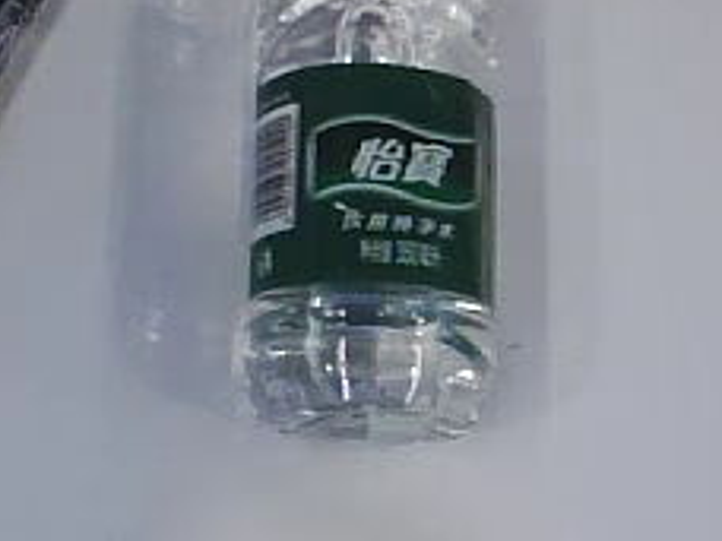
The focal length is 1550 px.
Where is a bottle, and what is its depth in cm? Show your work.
Position in the image: (372, 248)
Edges: (259, 91), (487, 94)
Apparent span = sqrt((487 - 259)**2 + (94 - 91)**2) = 228 px
Actual span ~ 5.5 cm
Distance = focal length * actual span / apparent span = 1550 * 5.5 / 228 = 37.4 cm
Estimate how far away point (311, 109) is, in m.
0.36
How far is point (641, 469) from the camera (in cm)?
40.7
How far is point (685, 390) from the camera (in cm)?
41.3
